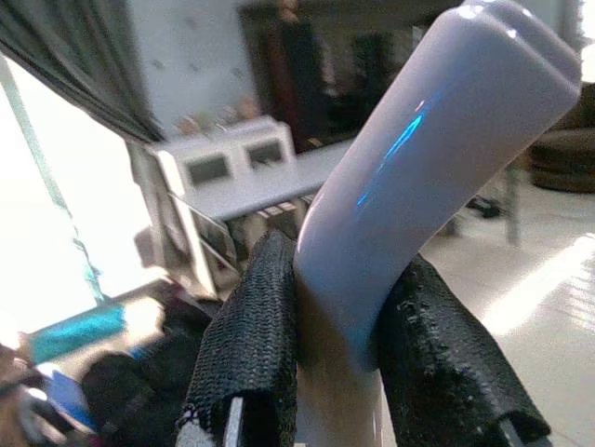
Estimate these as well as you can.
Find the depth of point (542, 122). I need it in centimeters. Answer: 6.5 centimetres
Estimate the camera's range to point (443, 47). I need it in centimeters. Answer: 6.2 centimetres
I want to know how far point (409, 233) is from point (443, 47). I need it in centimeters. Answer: 3.2 centimetres
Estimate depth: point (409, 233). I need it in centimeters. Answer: 6.8 centimetres
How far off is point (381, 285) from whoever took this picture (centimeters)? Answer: 6.9 centimetres
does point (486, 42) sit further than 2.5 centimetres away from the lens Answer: yes
